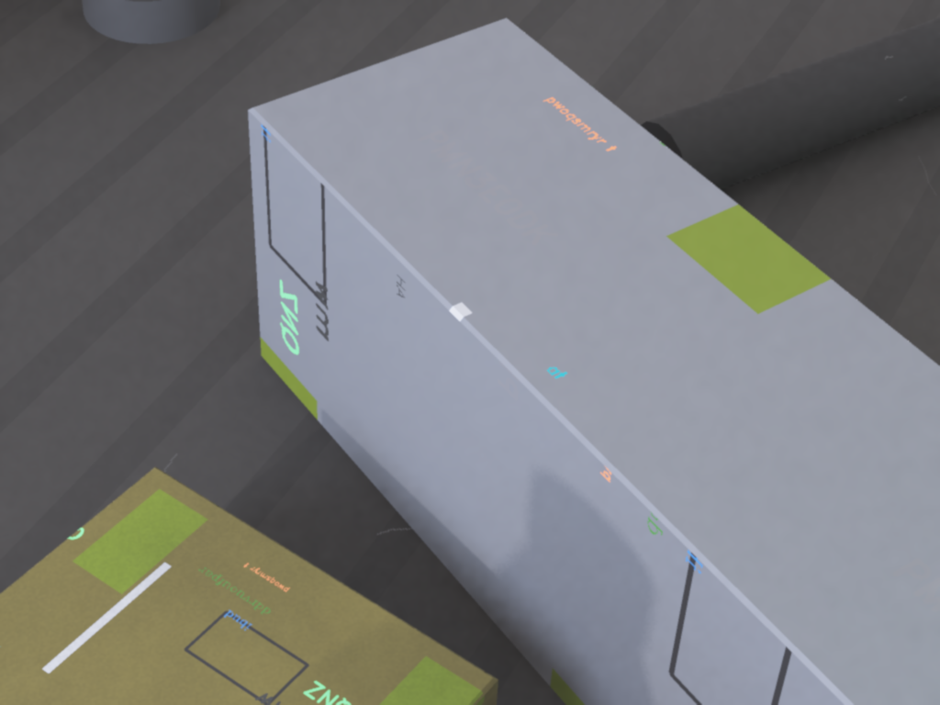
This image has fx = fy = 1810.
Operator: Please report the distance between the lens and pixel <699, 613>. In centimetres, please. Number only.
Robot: 31.6
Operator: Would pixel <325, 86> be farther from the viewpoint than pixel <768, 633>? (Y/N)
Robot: Y
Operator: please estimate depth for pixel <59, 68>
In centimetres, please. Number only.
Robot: 53.9
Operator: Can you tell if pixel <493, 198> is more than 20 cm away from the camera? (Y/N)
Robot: Y
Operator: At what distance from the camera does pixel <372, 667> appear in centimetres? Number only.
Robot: 34.8
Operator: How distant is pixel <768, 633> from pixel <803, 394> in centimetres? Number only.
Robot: 5.7
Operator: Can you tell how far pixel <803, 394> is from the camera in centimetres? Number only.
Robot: 33.9
